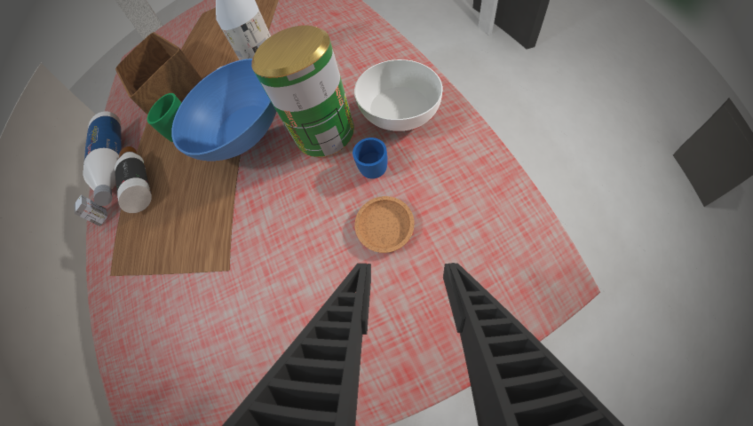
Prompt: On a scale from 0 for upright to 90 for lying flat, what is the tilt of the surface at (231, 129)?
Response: 90°

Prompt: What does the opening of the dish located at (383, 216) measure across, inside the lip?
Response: 1.8 inches

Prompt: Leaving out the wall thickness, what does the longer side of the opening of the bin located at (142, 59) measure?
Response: 7.7 inches

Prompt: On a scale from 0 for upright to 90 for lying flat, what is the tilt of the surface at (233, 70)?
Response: 13°

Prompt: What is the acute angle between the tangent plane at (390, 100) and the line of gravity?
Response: 90°

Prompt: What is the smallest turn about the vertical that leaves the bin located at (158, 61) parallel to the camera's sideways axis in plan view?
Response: 40°

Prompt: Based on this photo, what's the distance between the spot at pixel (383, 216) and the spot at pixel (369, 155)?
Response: 2.5 inches

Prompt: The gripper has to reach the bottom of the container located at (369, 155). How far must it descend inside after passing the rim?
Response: 0.8 inches

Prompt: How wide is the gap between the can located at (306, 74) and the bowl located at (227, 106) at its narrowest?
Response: 0.3 inches

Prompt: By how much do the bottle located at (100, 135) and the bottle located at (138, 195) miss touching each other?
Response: 0.2 inches

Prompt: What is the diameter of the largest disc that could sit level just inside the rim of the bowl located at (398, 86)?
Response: 3.4 inches

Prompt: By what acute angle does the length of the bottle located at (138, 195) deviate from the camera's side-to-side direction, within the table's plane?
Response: 51°

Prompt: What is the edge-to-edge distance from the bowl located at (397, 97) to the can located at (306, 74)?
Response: 0.3 inches

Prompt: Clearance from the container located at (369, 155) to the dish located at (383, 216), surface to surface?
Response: 0.9 inches

